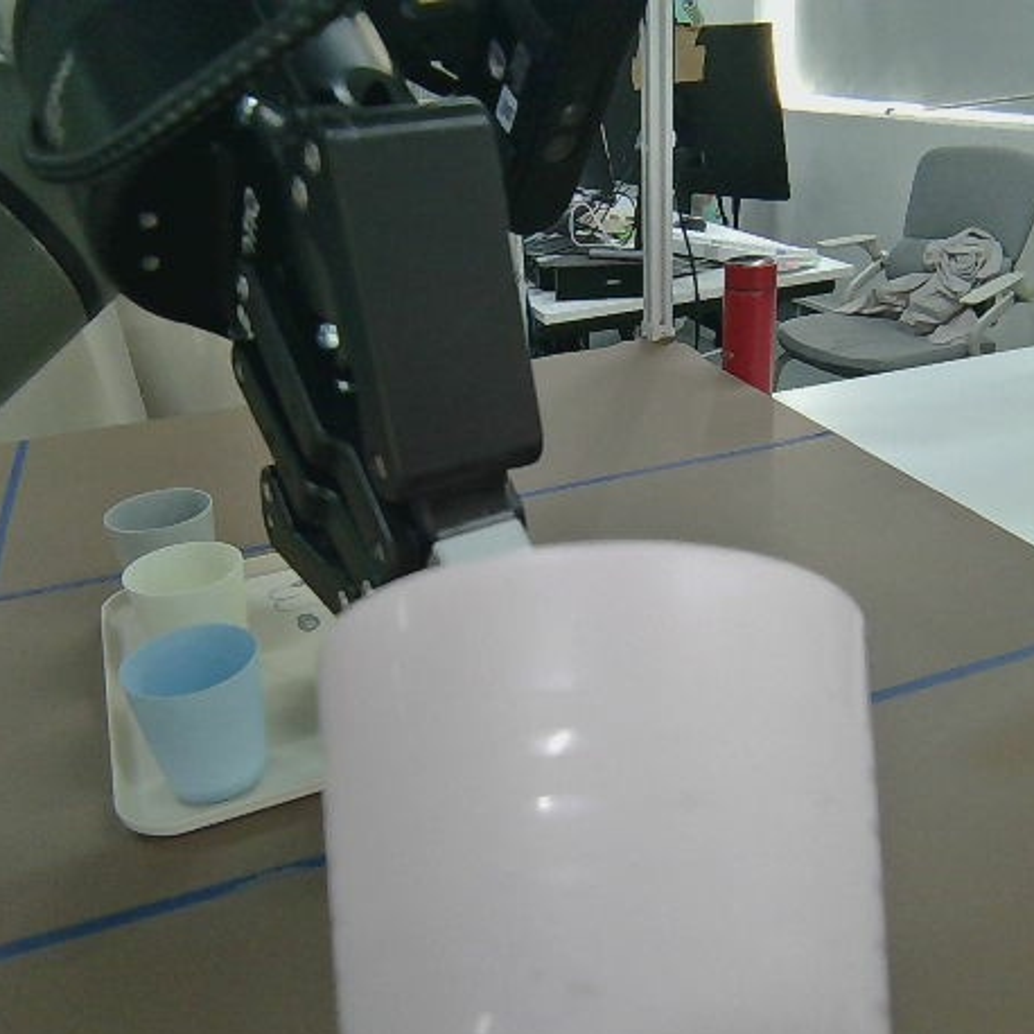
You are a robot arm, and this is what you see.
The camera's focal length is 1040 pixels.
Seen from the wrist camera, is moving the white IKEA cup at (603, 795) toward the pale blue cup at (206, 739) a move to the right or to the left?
left
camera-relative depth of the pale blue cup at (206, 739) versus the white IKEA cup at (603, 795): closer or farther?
farther
